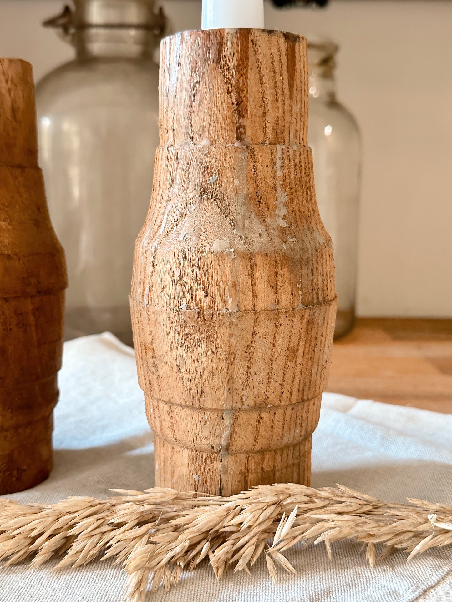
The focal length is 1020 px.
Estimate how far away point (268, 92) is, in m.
0.374
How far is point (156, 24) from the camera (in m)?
0.609
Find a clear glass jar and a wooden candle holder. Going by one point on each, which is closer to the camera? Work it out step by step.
Clear glass jar: pixel (334, 176), depth: about 62.4 cm
Wooden candle holder: pixel (231, 267), depth: about 36.9 cm
Compare the depths: 36.9 < 62.4
Closer to the camera: wooden candle holder
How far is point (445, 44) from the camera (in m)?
0.650
